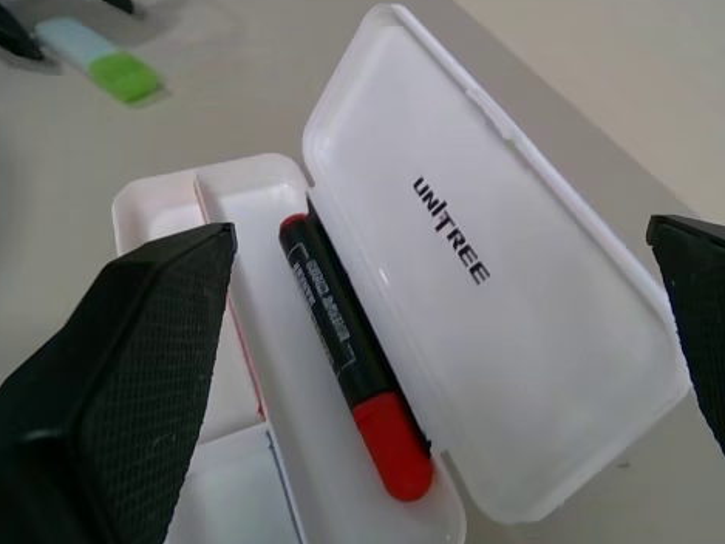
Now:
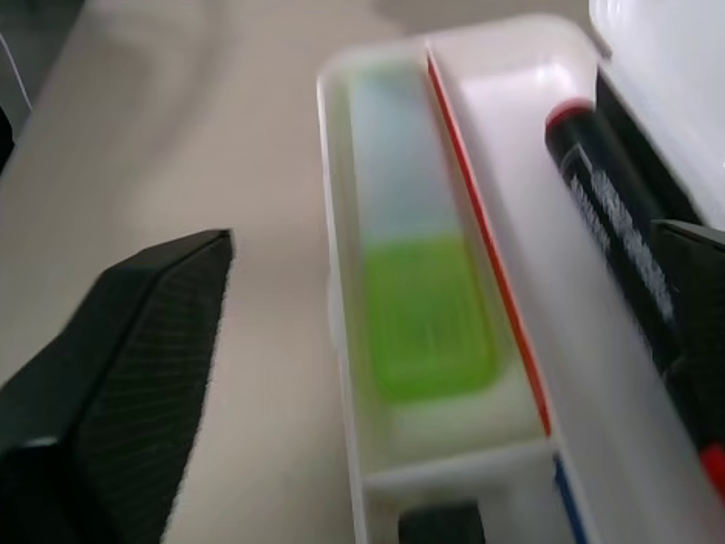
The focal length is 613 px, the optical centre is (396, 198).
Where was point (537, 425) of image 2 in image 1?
[256, 416]
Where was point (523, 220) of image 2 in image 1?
[259, 292]
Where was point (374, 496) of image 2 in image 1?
hidden
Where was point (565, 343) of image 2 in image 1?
[281, 367]
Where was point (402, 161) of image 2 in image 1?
hidden
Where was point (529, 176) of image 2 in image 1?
[264, 263]
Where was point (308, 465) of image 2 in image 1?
hidden
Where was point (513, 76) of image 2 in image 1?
[256, 192]
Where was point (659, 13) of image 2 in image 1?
[338, 160]
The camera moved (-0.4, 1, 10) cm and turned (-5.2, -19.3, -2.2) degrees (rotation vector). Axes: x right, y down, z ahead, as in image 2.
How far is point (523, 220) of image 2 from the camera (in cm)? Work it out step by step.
In image 1: (259, 292)
Lens distortion: small
Without the rotation = (259, 292) rotated by (5.2, 19.3, 2.2) degrees = (466, 233)
Disparity in x = 466 - 523 = -57 px
Pixels from centre = 466 - 396 = 70 px
Depth = (focal length · move right - pixels from centre · move ahead) / disparity = (613 · (-0.4) - 70 · 10) / (-57) = (-245.2 - 700) / (-57) = -945.2 / (-57) = 16.6 cm
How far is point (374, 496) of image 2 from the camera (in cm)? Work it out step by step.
In image 1: hidden, so can't triangulate
Depth by eye ≈ 11.9 cm
